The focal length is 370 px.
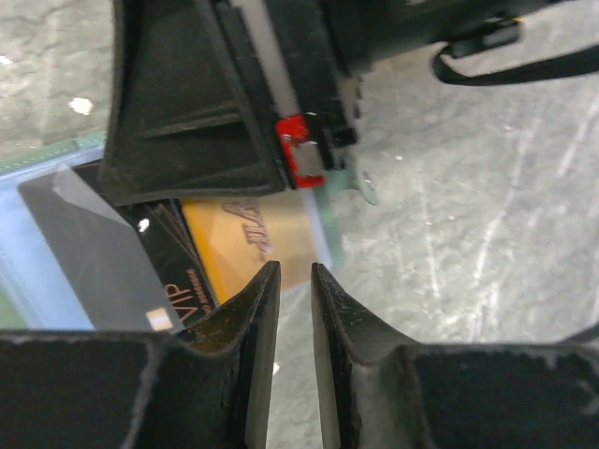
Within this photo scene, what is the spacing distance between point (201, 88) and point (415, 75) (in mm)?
145

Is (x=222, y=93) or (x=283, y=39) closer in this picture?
(x=283, y=39)

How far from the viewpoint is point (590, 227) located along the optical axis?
28.6 cm

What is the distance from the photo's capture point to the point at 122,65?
0.341ft

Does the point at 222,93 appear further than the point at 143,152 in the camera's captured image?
No

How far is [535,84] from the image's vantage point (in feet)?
0.785

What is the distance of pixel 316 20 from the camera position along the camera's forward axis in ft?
0.239

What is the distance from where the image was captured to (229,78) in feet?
0.291

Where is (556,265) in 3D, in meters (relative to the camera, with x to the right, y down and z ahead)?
(0.199, 0.030, 0.279)

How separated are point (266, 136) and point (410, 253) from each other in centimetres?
15.7

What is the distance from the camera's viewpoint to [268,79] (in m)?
0.085

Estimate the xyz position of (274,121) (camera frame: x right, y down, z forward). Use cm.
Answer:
(-0.6, -2.6, 9.0)

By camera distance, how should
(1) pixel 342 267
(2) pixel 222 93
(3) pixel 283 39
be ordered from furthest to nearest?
(1) pixel 342 267 → (2) pixel 222 93 → (3) pixel 283 39

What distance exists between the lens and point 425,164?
21.8 centimetres

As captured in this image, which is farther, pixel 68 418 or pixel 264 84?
pixel 264 84

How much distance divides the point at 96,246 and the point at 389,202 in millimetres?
152

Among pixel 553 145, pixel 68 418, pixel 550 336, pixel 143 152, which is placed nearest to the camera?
pixel 68 418

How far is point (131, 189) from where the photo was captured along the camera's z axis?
135 millimetres

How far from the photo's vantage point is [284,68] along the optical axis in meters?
0.081

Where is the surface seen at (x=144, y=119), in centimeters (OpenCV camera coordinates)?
(-4.9, -3.4, 11.6)

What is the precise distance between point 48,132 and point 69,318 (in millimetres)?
80

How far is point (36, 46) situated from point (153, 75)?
0.075m
